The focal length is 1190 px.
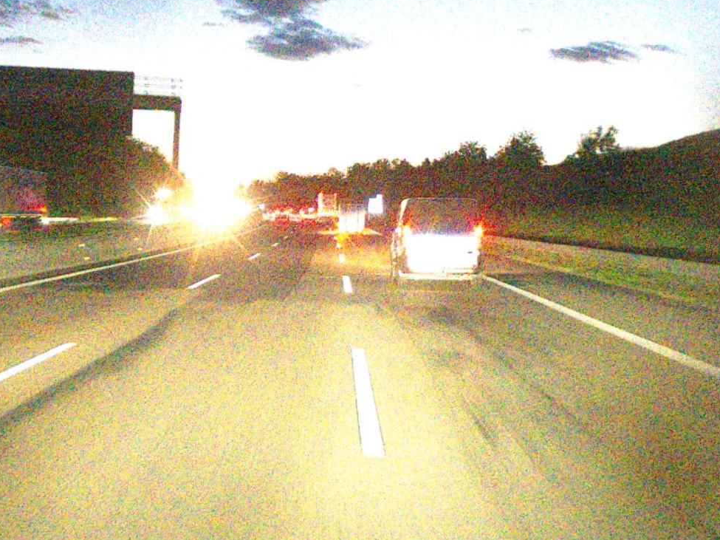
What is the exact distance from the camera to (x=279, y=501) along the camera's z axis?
22.1 feet

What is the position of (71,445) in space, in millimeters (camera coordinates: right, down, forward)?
(-1963, 1138, 8166)

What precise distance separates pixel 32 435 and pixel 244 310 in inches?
449

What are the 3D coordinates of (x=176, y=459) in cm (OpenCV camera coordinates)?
(-119, 116, 778)

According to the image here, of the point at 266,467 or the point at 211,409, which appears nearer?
the point at 266,467

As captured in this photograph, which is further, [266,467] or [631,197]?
[631,197]

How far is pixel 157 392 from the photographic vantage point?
10.7 metres

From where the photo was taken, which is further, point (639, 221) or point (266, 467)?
point (639, 221)

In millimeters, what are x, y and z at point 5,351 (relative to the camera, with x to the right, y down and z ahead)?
(-4002, 882, 13536)

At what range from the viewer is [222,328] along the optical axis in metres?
16.8

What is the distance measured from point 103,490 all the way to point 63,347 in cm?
747

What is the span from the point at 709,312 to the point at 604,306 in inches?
80.9

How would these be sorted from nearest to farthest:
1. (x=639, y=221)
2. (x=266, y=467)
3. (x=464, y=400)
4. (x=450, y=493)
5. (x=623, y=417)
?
(x=450, y=493), (x=266, y=467), (x=623, y=417), (x=464, y=400), (x=639, y=221)

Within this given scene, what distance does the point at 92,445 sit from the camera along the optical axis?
26.7 ft

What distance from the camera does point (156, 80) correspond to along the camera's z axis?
67.8 meters

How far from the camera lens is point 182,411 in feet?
31.6

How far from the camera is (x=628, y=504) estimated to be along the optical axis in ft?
22.4

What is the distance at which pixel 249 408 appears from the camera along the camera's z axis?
9.84 m

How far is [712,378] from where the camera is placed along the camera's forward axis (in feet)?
39.6

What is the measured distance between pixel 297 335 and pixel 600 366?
176 inches

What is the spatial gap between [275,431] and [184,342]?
617cm

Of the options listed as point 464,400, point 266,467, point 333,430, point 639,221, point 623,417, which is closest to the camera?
point 266,467

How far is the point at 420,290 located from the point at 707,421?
52.9 ft
